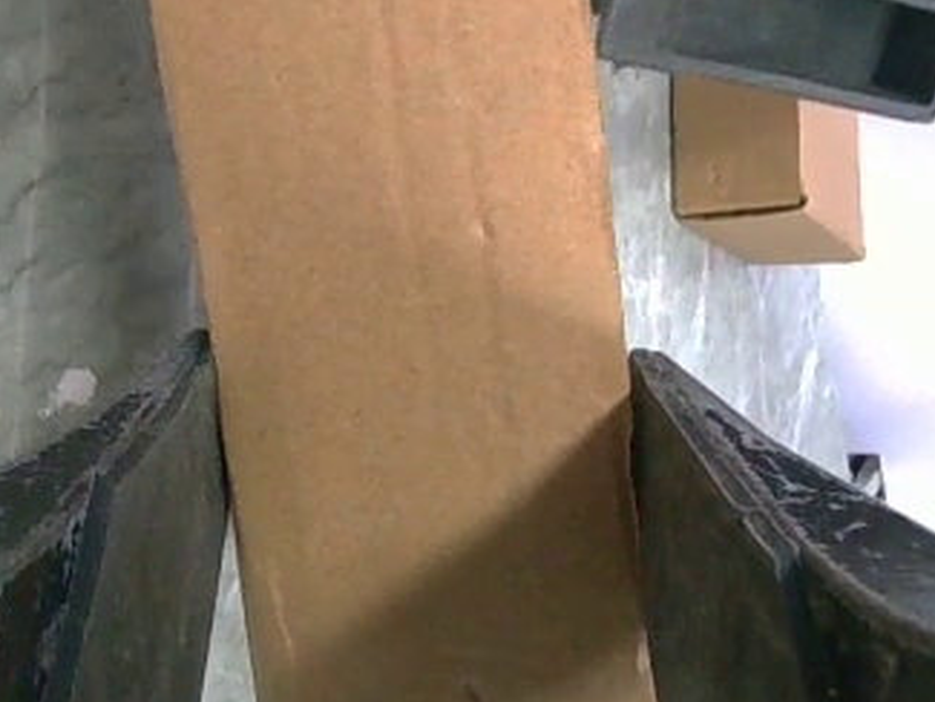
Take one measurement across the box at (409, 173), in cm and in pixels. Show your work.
True size: about 4.9 cm
Edge pixels: (189, 205), (602, 147)
Size in the image = sqrt((602 - 189)^2 + (205 - 147)^2) = 417 px
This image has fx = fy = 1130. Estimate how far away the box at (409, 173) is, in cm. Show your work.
Distance = focal length * true size / size in the image = 1130 * 4.9 / 417 = 13.3 cm
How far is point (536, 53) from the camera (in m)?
0.130
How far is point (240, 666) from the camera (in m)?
0.228
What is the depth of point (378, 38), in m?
0.130
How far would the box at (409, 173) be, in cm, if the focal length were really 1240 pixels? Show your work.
Distance = focal length * true size / size in the image = 1240 * 4.9 / 417 = 14.6 cm
